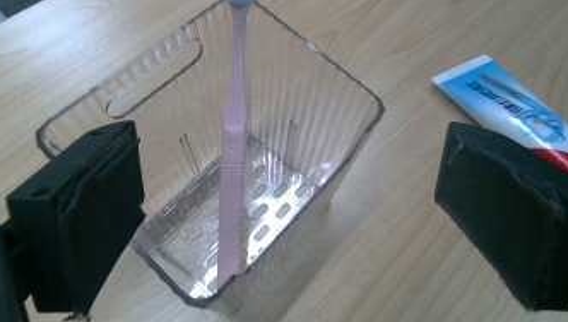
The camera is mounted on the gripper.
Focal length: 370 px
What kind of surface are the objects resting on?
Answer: They are on a light brown surface with a wood-grain look.
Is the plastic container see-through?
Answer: Yes, the container is transparent.
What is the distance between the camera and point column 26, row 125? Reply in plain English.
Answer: The z-distance from the camera to point column 26, row 125 is 26.5 cm.
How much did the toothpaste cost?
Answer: Can't tell from the photo.
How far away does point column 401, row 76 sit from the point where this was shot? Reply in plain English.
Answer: The camera's distance to point column 401, row 76 comes out to 30.2 cm.
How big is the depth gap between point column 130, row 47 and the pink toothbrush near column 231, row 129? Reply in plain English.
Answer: Relative to the pink toothbrush near column 231, row 129, point column 130, row 47 is further back by 12.3 cm.
